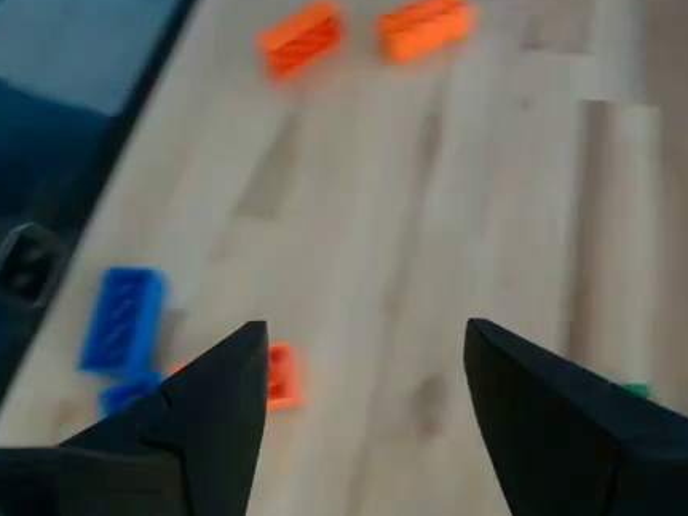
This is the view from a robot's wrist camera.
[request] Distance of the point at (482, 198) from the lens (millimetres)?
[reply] It's 328 millimetres away.
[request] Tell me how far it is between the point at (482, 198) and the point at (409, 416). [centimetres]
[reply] Around 14.1 centimetres.
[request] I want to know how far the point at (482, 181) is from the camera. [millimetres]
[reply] I'd say 334 millimetres.
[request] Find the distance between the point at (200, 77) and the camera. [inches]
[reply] It's 15.7 inches away.
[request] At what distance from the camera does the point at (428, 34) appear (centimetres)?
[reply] It's about 37.2 centimetres away.
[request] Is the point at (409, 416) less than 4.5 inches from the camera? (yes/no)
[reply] No.
